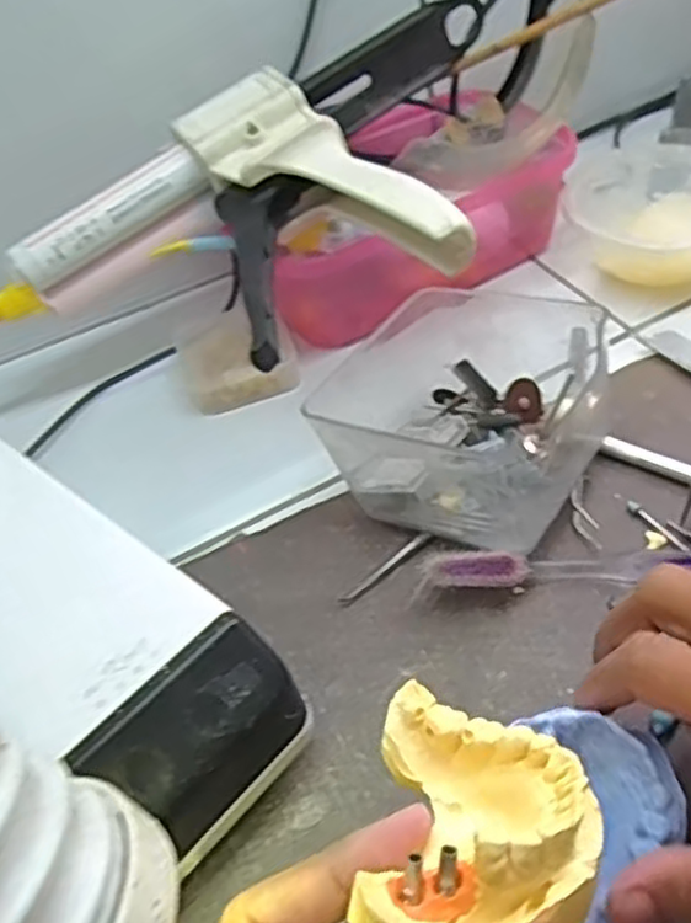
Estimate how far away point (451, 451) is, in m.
0.335
